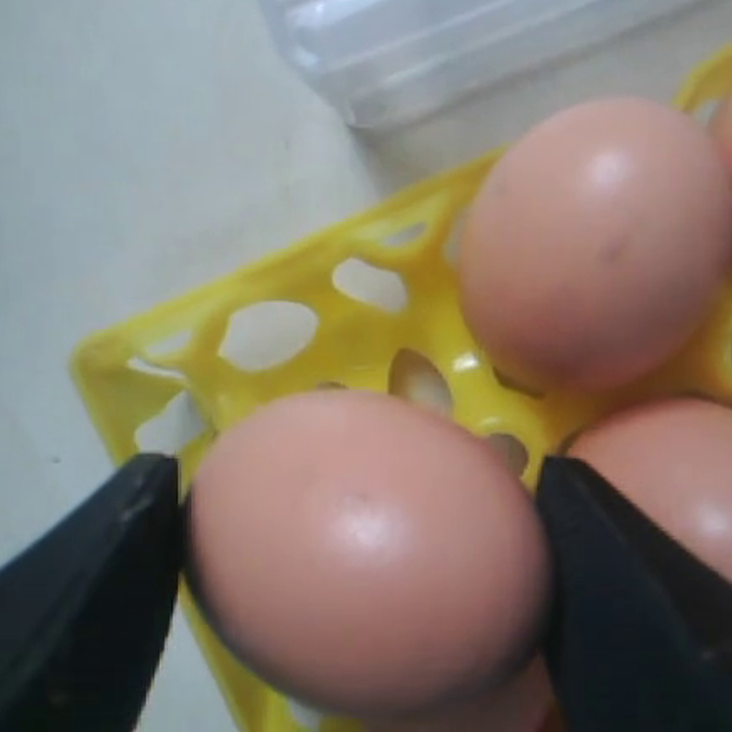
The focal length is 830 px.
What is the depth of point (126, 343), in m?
0.170
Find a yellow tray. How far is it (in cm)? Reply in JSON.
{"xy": [120, 371], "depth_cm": 17.7}
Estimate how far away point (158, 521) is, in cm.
10.6
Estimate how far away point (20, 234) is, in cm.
20.1
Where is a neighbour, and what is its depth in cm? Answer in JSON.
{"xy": [598, 244], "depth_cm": 12.1}
